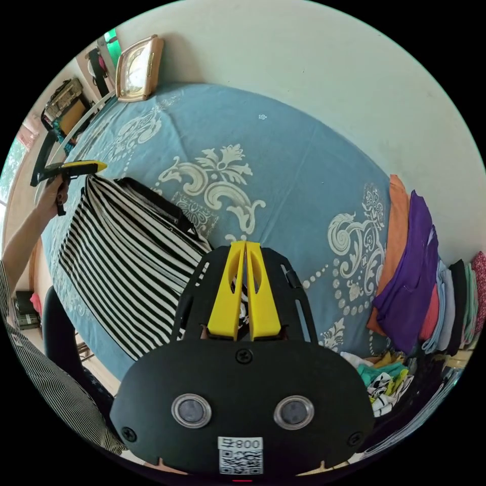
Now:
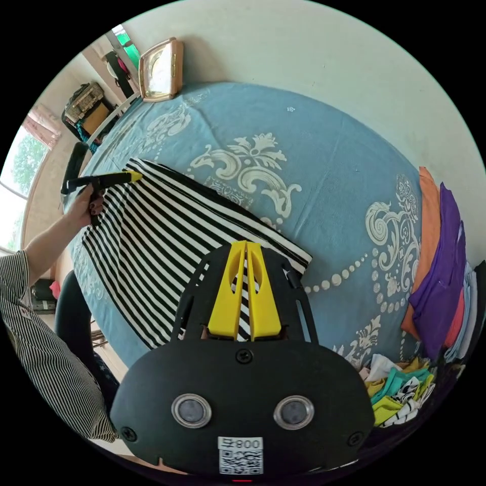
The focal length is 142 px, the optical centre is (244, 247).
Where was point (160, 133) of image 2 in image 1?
[130, 140]
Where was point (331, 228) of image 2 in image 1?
[293, 242]
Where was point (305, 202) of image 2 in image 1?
[268, 218]
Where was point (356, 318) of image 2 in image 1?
[319, 322]
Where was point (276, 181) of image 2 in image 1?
[241, 197]
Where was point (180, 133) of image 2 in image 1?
[150, 141]
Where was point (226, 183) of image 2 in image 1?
[192, 199]
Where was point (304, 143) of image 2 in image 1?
[271, 155]
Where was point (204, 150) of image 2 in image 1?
[172, 162]
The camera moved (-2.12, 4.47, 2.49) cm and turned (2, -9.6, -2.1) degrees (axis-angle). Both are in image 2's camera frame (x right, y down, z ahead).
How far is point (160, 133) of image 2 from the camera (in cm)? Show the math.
Same point in image 1: (130, 140)
Lens distortion: too large to triangulate
Estimated depth ~ 40.7 cm
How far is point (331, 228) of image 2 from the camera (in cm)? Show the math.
Same point in image 1: (293, 242)
Lens distortion: too large to triangulate
Estimated depth ~ 26.8 cm
